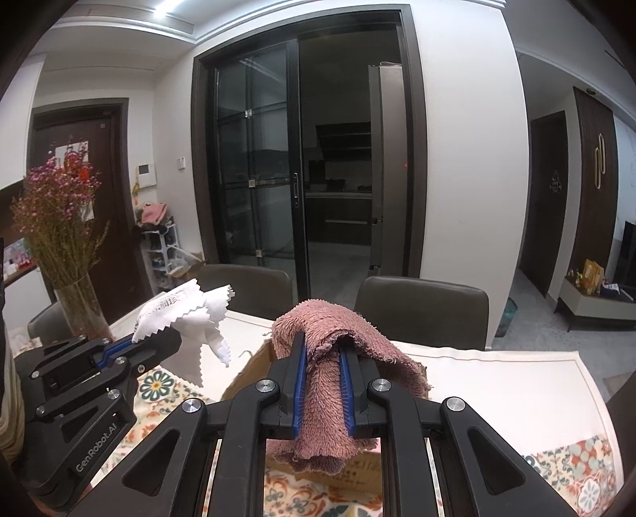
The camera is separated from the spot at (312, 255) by 330 cm.
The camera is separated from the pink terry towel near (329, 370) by 10 cm.
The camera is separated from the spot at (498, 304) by 119 cm.
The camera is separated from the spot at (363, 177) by 329 cm.
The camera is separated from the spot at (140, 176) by 154 cm.
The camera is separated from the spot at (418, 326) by 59 cm.
